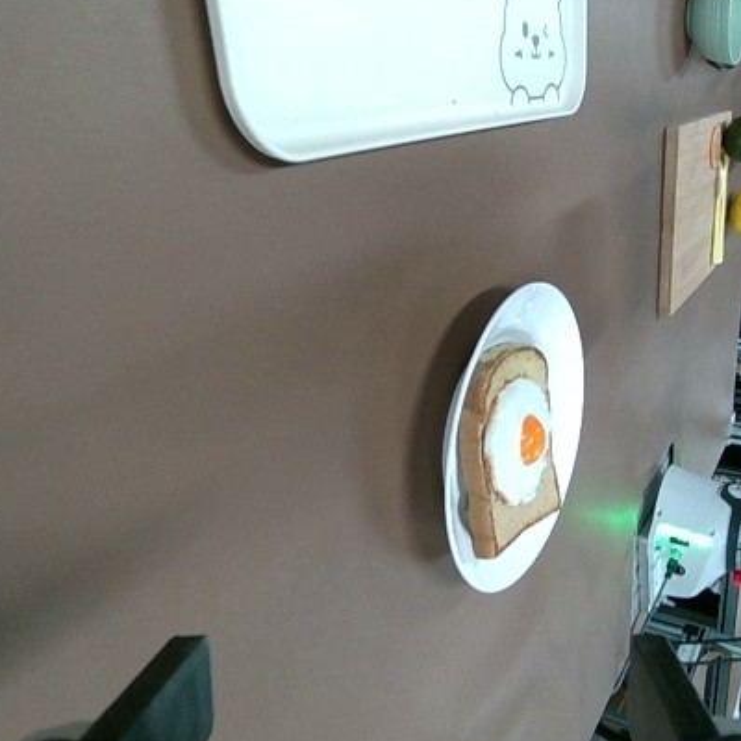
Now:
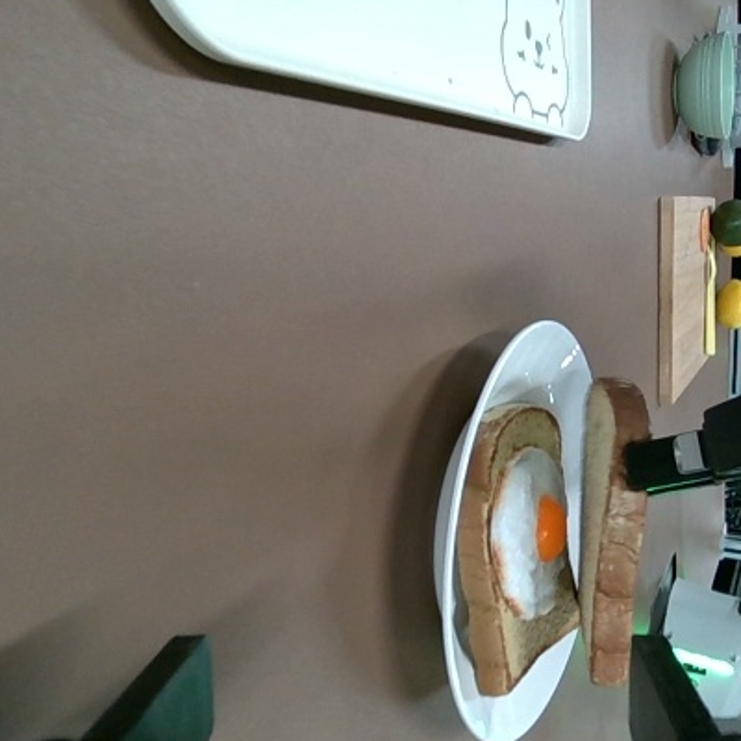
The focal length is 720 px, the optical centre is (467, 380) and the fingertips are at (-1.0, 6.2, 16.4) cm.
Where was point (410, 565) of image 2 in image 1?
[425, 466]
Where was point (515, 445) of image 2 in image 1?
[507, 378]
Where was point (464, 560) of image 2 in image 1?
[465, 464]
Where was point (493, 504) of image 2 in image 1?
[487, 424]
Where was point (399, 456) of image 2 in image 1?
[415, 391]
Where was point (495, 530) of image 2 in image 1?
[487, 443]
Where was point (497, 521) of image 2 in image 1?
[489, 437]
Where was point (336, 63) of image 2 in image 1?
[359, 130]
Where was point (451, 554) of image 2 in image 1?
[454, 460]
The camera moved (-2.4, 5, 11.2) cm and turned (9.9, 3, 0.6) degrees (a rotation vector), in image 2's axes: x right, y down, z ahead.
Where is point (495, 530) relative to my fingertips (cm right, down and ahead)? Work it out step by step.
Match in image 1: (487, 443)
Lens distortion: small
Corrected for the turn = (487, 443) rotated by (-9.9, -3, -0.6) degrees = (451, 572)
Shift in x = 451 - 495 = -44 px
Pixels from centre = 451 - 467 = -16 px
Depth = (focal length · move right - pixels from centre · move ahead) / shift = (720 · (-2.4) - (-16) · 11.2) / (-44) = (-1728 - (-179.2)) / (-44) = -1548.8 / (-44) = 35.2 cm
Right of the camera = (x - centre x) · depth / focal length = (495 - 467) · 35.2 / 720 = 1.4 cm
Down from the camera = (y - centre y) · depth / focal length = (530 - 380) · 35.2 / 720 = 7.3 cm
From the fingertips = (right, down, depth) - fingertips = (1.4, 7.3, 35.2) - (-1.0, 6.2, 16.4) = (2.4, 1.1, 18.8) cm
Between the fingers? no
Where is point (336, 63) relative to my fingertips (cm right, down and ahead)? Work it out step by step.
Match in image 1: (359, 130)
Lens distortion: small
Corrected for the turn = (359, 130) rotated by (-9.9, -3, -0.6) degrees = (324, 262)
Shift in y = 262 - 63 = 199 px
Pixels from centre = 262 - 380 = -118 px
Depth = (focal length · move down - pixels from centre · move ahead) / shift = (720 · 5 - (-118) · 11.2) / 199 = (3600 - (-1321.6)) / 199 = 4921.6 / 199 = 24.7 cm
Right of the camera = (x - centre x) · depth / focal length = (336 - 467) · 24.7 / 720 = -4.5 cm
Down from the camera = (y - centre y) · depth / focal length = (63 - 380) · 24.7 / 720 = -10.9 cm
From the fingertips = (right, down, depth) - fingertips = (-4.5, -10.9, 24.7) - (-1.0, 6.2, 16.4) = (-3.5, -17.1, 8.3) cm
Between the fingers? no
